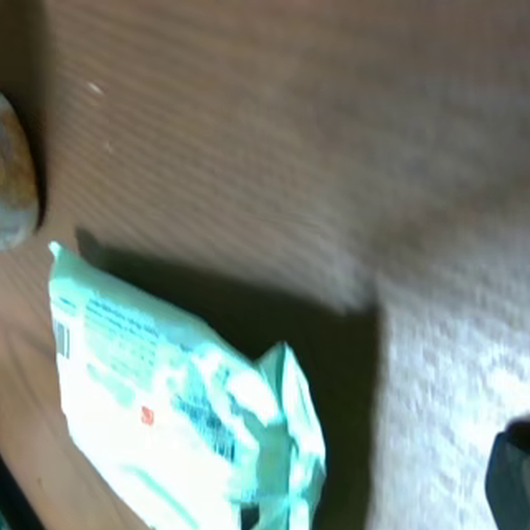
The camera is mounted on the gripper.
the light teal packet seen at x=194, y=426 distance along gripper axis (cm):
3
